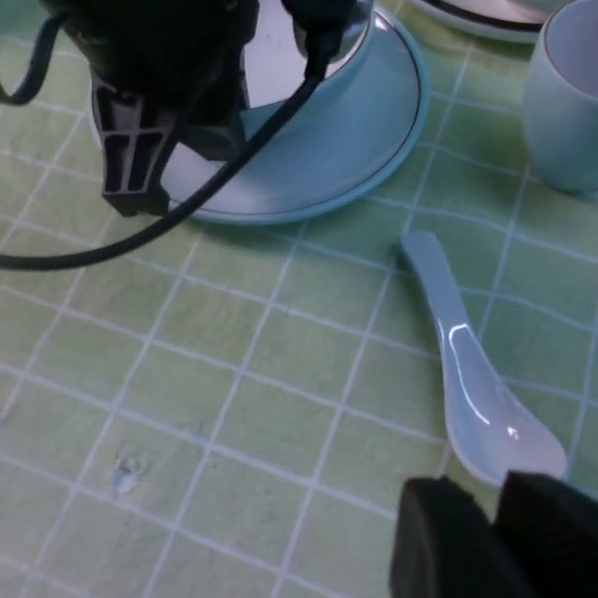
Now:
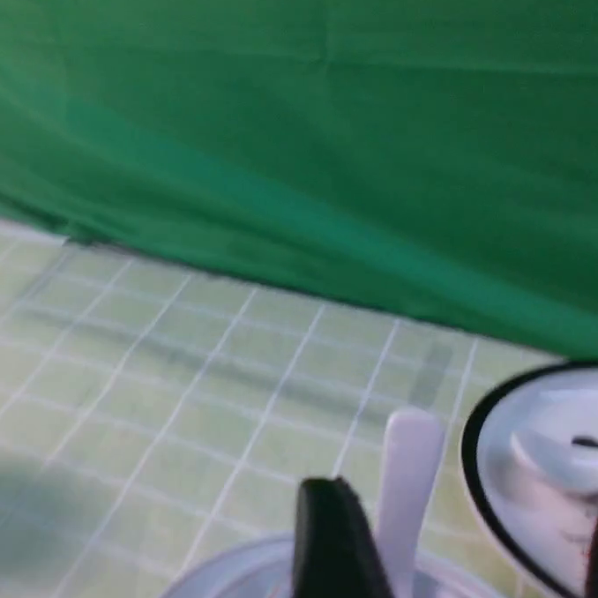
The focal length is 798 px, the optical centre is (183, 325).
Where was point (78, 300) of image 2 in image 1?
out of view
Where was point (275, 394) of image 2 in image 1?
out of view
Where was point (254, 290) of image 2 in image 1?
out of view
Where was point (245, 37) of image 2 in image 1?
out of view
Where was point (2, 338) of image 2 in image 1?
out of view
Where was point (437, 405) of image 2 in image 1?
out of view
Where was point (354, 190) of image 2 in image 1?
out of view
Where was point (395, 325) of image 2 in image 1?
out of view
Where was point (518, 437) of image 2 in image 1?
out of view
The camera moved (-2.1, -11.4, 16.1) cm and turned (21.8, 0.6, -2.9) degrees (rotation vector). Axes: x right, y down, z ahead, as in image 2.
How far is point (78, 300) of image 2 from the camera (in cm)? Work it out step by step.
Match in image 1: out of view, so can't triangulate
Depth ≈ 54.3 cm
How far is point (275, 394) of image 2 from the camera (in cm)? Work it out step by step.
Match in image 1: out of view, so can't triangulate
Depth ≈ 46.5 cm
